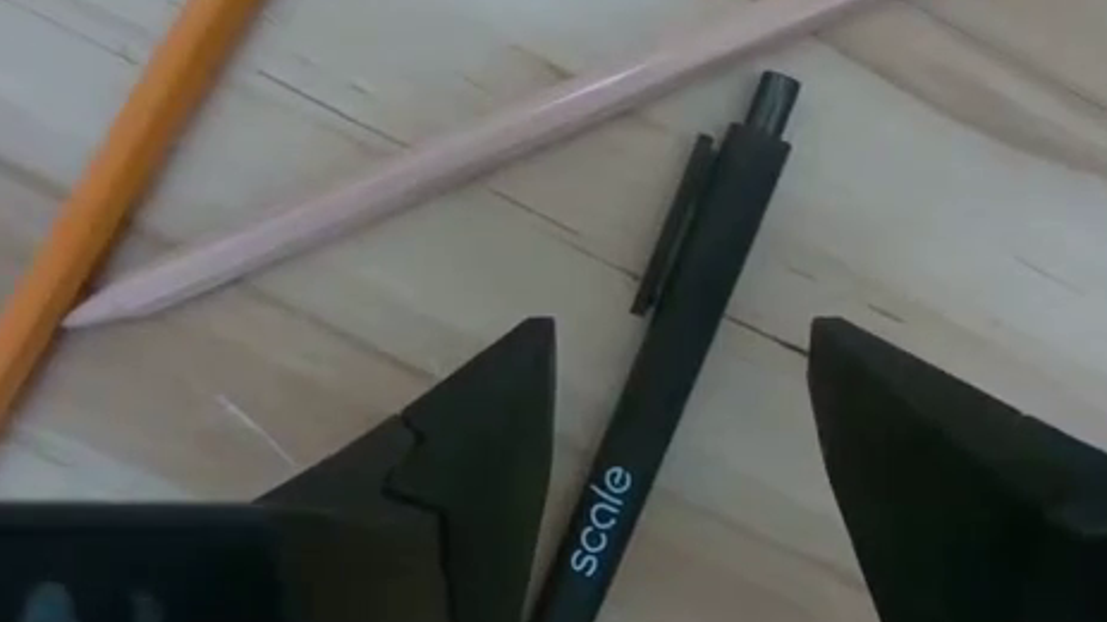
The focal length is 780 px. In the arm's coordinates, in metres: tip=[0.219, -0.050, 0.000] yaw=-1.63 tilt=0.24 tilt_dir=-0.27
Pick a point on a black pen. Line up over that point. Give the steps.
Black pen: pixel (668, 340)
Going straight down, the gripper lands at: (676, 326)
Gap right in the picture ≈ -0.002 m
Gap up in the picture ≈ -0.002 m
Picture right, in the arm's axes = (cos(yaw), sin(yaw)) = (cos(-1.63), sin(-1.63)) = (-0.059, -0.998)
Picture up, in the arm's axes = (-sin(yaw), cos(yaw)) = (0.998, -0.059)
Move = gap right × picture right + gap up × picture up = -0.002 × (-0.059, -0.998) + (-0.002) × (0.998, -0.059) = (-0.002, 0.002) m
Target = tip + move = (0.219, -0.050) + (-0.002, 0.002) = (0.217, -0.048) m
Distance to move = √((-0.002)² + 0.002²) = 0.003 m
Lined up already (within 0.02 m)? 0.003 < 0.02, so yes
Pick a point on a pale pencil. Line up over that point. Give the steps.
Pale pencil: pixel (632, 75)
Going straight down, the gripper lands at: (676, 326)
Gap right in the picture ≈ -0.007 m
Gap up in the picture ≈ 0.038 m
Picture right, in the arm's axes = (cos(yaw), sin(yaw)) = (cos(-1.63), sin(-1.63)) = (-0.059, -0.998)
Picture up, in the arm's axes = (-sin(yaw), cos(yaw)) = (0.998, -0.059)
Move = gap right × picture right + gap up × picture up = -0.007 × (-0.059, -0.998) + 0.038 × (0.998, -0.059) = (0.038, 0.005) m
Target = tip + move = (0.219, -0.050) + (0.038, 0.005) = (0.257, -0.045) m
Distance to move = √(0.038² + 0.005²) = 0.038 m
Lined up already (within 0.02 m)? 0.038 ≥ 0.02, so no
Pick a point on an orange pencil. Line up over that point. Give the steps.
Orange pencil: pixel (118, 185)
Going straight down, the gripper lands at: (676, 326)
Gap right in the picture ≈ -0.081 m
Gap up in the picture ≈ 0.021 m
Picture right, in the arm's axes = (cos(yaw), sin(yaw)) = (cos(-1.63), sin(-1.63)) = (-0.059, -0.998)
Picture up, in the arm's axes = (-sin(yaw), cos(yaw)) = (0.998, -0.059)
Move = gap right × picture right + gap up × picture up = -0.081 × (-0.059, -0.998) + 0.021 × (0.998, -0.059) = (0.026, 0.080) m
Target = tip + move = (0.219, -0.050) + (0.026, 0.080) = (0.245, 0.030) m
Distance to move = √(0.026² + 0.080²) = 0.084 m
Lined up already (within 0.02 m)? 0.084 ≥ 0.02, so no
